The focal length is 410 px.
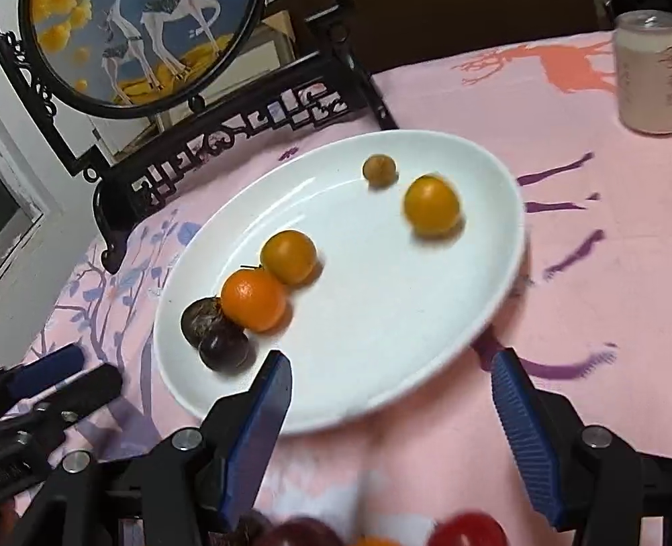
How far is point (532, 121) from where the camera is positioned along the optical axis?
0.31 metres

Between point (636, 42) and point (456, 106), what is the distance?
0.20 meters

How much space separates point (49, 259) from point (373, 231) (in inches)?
50.41

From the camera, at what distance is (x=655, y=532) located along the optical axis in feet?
0.33

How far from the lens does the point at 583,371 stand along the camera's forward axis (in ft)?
0.53

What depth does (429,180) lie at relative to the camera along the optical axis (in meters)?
0.24

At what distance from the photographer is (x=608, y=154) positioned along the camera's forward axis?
0.24m

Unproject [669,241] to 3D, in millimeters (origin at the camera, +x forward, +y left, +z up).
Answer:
(177, -187, 16)

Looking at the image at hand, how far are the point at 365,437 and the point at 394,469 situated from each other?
2.3 centimetres

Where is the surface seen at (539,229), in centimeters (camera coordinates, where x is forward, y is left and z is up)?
(22.8, -12.3, 2.6)

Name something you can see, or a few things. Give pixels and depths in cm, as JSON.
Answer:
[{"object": "pale drink can", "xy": [652, 80], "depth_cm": 20.5}, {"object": "yellow-orange fruit", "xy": [432, 204], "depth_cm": 24.1}, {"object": "small brown fruit", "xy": [378, 169], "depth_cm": 30.7}]

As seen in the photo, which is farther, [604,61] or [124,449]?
[604,61]

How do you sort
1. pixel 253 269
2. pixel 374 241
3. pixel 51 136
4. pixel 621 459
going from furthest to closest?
pixel 51 136 > pixel 374 241 > pixel 253 269 > pixel 621 459

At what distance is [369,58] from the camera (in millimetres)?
1040

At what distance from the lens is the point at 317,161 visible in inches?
13.85

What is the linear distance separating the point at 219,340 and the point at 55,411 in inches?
4.26

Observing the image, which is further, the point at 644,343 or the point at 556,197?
the point at 556,197

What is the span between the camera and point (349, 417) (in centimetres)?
16.4
